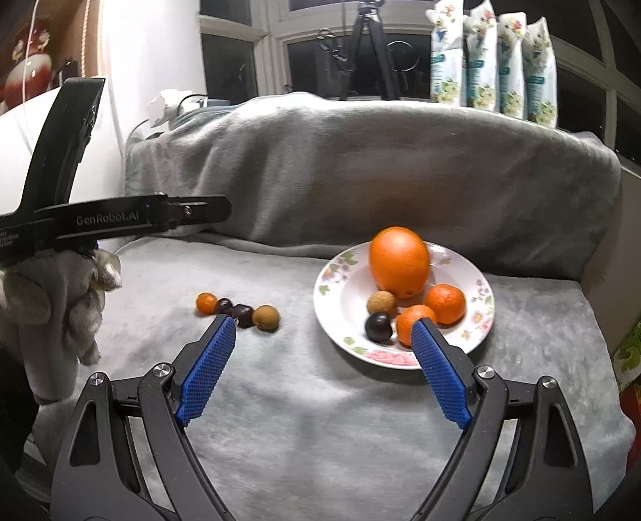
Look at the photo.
### Of point (189,81) and point (292,436), which sits deeper in the scene?
A) point (292,436) B) point (189,81)
B)

### How far is point (453,221) from where the picture was taken?
A) 1.20 meters B) 0.26 meters C) 0.12 meters D) 0.56 meters
B)

### depth of point (165,178)
A) 0.11 meters B) 0.36 meters C) 0.06 meters D) 0.20 meters
B)

### Give me the direct distance from point (189,81) to point (453,221).
A) 0.71 meters B) 0.37 meters
A)

### dist point (165,178) to point (292,436)?
A) 0.42 meters B) 0.27 meters
A)

### Need the farther of point (283,305) and point (459,295) from the camera.
A) point (459,295) B) point (283,305)
B)

